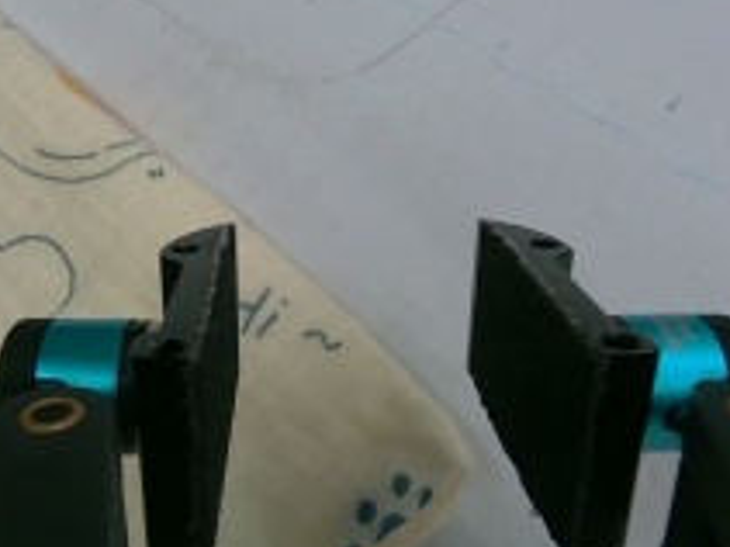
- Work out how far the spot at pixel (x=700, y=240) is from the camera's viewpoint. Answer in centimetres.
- 14.5 cm
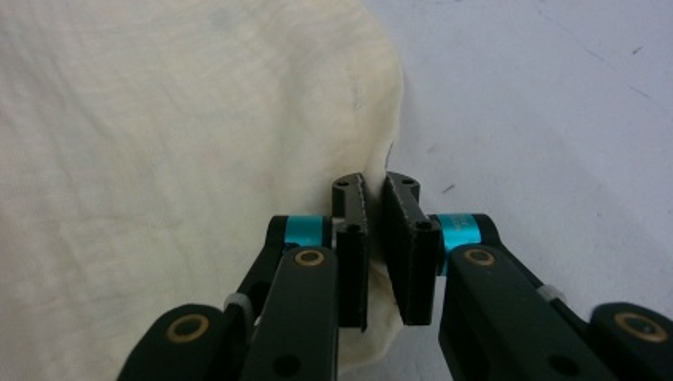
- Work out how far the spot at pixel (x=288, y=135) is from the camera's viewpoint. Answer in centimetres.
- 10.3 cm
